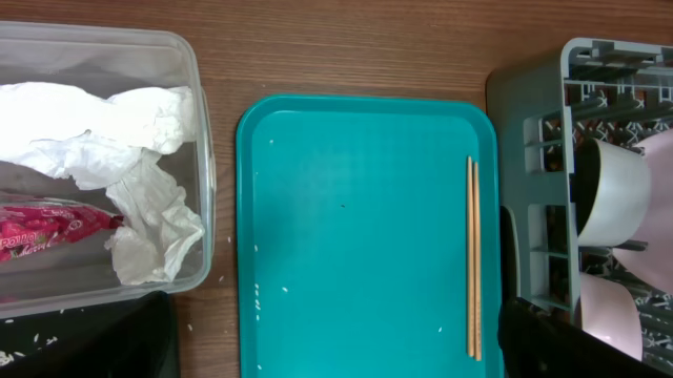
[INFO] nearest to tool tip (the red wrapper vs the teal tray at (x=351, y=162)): The red wrapper.
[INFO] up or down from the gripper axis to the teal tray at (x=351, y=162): Down.
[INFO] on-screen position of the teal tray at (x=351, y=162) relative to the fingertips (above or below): Above.
